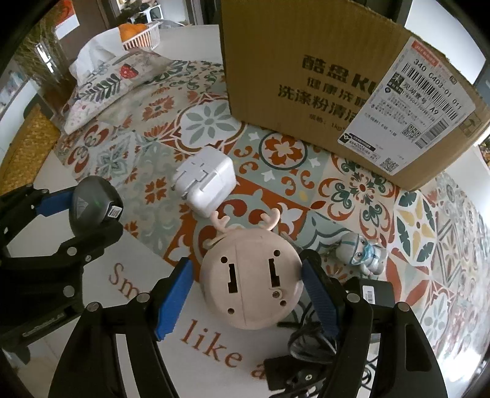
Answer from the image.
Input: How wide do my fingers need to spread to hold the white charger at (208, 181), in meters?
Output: 0.043 m
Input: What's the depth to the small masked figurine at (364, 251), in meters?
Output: 0.123 m
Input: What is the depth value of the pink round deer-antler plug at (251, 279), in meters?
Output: 0.109 m
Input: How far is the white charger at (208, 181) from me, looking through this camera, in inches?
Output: 4.9 in
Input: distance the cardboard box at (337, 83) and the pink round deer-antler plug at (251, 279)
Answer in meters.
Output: 0.151 m
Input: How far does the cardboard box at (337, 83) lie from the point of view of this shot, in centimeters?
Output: 10.5 cm
